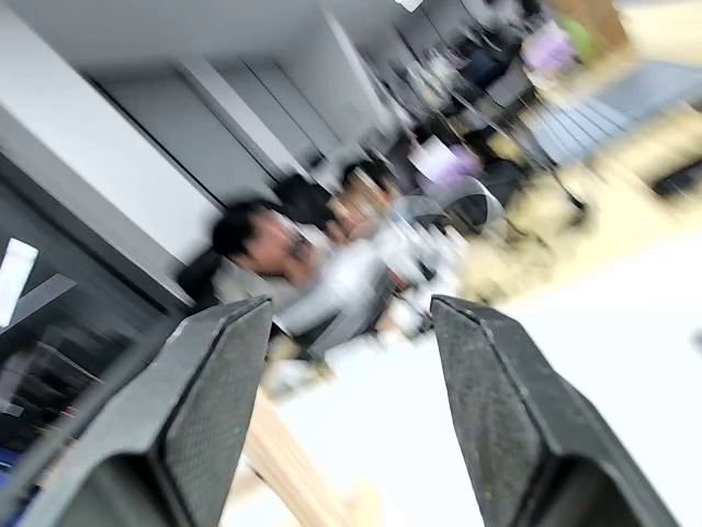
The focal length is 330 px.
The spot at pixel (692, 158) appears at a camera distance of 373 millimeters.
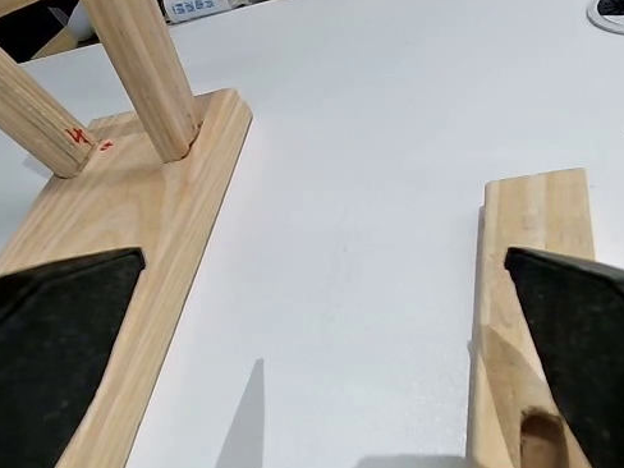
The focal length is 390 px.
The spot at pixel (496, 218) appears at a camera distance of 150 millimeters.
